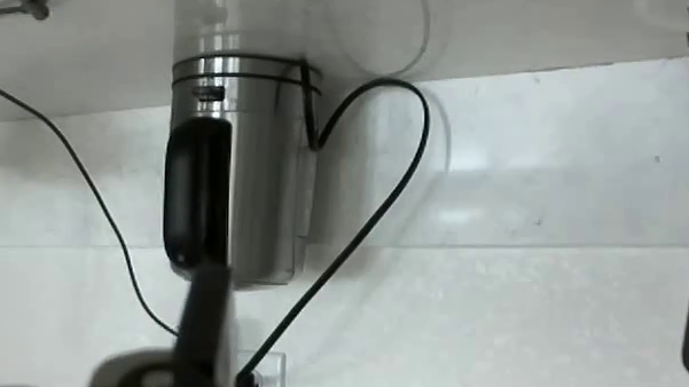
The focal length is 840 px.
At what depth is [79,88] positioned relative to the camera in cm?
83.3

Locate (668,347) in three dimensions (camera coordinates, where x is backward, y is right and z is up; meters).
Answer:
(-0.692, 0.260, -0.124)

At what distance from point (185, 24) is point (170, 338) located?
39.0 centimetres

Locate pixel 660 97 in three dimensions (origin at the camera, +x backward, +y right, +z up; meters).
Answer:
(-0.701, 0.256, 0.078)

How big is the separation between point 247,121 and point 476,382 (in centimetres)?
30.8

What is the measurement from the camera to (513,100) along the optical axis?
29.55 inches

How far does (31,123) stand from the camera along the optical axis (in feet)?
3.250

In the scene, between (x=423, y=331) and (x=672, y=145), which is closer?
(x=672, y=145)

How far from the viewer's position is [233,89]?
2.285 ft

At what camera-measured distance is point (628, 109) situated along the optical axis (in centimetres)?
71.0

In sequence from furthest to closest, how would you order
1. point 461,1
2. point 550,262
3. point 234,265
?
point 550,262, point 234,265, point 461,1

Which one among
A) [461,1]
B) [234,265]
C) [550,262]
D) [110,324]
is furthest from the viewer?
[110,324]

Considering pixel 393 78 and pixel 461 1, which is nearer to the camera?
pixel 461 1

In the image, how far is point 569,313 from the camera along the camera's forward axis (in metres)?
0.727

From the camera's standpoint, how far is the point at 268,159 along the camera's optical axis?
0.706 meters

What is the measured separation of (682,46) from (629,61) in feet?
0.156

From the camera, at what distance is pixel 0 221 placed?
1000 millimetres

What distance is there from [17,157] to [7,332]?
0.210m

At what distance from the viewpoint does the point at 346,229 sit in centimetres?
80.4

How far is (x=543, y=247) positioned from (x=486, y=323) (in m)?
0.085

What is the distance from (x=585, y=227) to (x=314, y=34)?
0.279 m

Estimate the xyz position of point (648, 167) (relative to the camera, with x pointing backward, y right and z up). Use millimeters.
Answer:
(-700, 246, 21)

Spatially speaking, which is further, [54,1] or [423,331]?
[423,331]
